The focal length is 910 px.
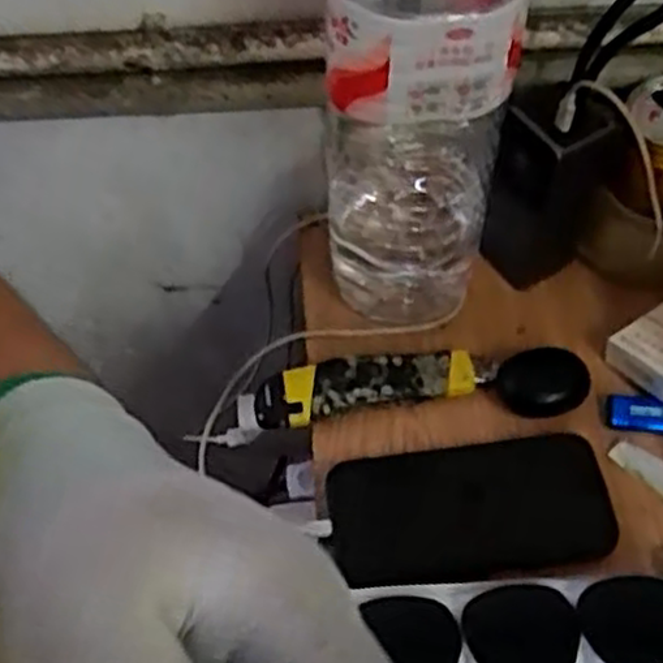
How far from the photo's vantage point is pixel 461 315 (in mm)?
638

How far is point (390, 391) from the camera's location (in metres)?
0.593

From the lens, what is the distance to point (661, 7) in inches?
20.98

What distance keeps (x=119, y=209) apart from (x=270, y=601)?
22.07 inches

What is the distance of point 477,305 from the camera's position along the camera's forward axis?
2.106ft

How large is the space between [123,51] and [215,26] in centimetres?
5.7

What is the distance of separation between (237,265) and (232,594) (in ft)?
1.962

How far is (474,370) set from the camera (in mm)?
599

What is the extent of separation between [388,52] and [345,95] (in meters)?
0.044

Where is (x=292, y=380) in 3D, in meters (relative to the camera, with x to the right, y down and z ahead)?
(-0.025, 0.033, 0.593)

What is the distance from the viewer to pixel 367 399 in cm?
59.2

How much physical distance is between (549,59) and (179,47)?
231 mm

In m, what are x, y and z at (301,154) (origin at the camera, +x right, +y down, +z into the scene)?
(-0.021, -0.125, 0.670)

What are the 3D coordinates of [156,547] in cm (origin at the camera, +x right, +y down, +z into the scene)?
(-4.0, 5.0, 20.5)

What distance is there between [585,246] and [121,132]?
0.334 meters

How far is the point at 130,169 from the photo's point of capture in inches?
27.02

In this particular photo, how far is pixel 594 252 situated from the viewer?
2.126ft

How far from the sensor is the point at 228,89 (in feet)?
1.941
